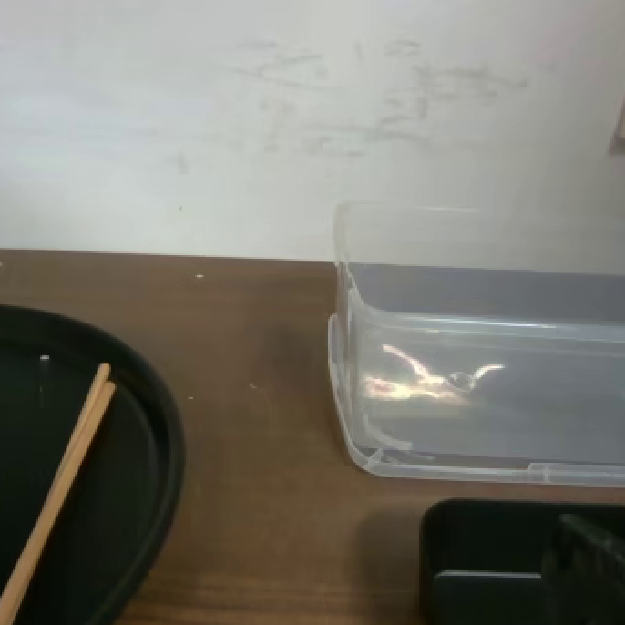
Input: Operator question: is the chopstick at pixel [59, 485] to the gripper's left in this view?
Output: Yes.
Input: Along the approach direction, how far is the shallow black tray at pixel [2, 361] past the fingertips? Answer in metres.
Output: Still 0.307 m.
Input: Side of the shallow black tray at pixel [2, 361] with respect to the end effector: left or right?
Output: The shallow black tray at pixel [2, 361]? left.
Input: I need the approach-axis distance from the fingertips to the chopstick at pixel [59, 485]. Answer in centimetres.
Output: 17.2 cm from the fingertips.
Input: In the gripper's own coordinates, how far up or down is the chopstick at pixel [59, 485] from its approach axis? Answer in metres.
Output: Move the gripper 0.132 m down.
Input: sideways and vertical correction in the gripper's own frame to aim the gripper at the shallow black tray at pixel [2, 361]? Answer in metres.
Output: Shift 0.189 m left and 0.131 m down.
